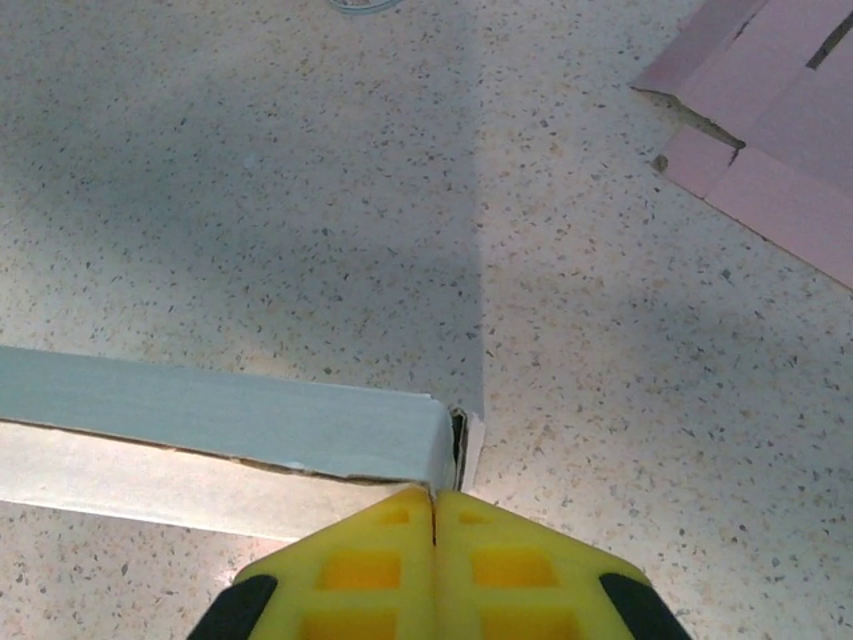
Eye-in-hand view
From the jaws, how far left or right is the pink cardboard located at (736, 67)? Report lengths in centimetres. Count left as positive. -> -13.2
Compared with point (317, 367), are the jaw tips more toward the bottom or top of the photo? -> bottom
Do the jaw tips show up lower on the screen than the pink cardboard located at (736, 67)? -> yes
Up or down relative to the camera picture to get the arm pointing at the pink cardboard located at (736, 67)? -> up
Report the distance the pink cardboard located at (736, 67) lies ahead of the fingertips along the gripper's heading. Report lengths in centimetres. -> 18.4
